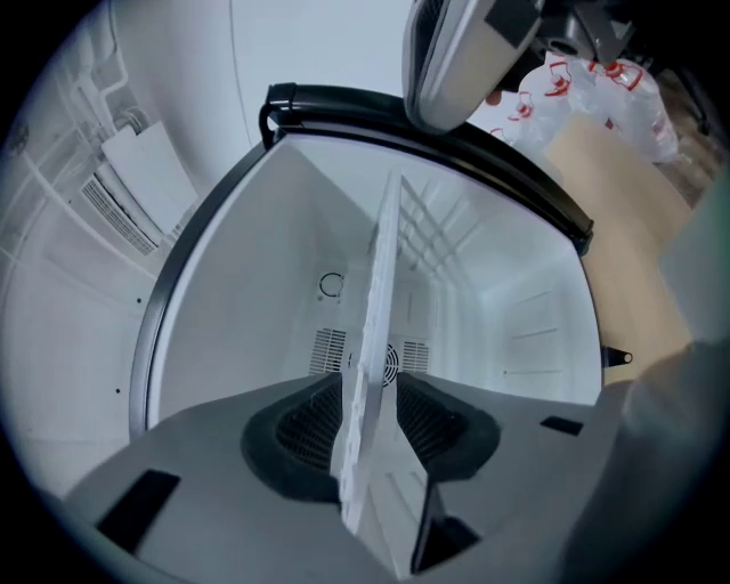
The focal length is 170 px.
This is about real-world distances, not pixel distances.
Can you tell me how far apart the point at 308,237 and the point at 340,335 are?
0.163 m

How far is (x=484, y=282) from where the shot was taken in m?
0.301

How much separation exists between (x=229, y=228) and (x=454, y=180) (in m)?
0.203

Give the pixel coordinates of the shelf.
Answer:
(383,284)

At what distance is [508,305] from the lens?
0.283m

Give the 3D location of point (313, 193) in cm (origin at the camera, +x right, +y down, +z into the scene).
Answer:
(-6.2, -11.0, 18.3)

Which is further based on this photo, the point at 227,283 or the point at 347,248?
the point at 347,248

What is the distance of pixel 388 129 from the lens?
12.8cm

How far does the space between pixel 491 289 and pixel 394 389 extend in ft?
0.909

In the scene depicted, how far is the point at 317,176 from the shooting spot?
163 mm

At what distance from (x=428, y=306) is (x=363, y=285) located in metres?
0.128

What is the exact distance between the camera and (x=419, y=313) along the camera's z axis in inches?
12.00

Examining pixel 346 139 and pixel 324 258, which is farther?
pixel 324 258

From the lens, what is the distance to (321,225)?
0.232 metres

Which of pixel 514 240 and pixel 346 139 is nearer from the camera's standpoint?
pixel 346 139

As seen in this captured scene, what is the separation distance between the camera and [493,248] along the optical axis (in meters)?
0.219

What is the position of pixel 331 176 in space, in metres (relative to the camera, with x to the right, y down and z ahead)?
(-0.037, -0.119, 0.164)

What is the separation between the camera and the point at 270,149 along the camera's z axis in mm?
118
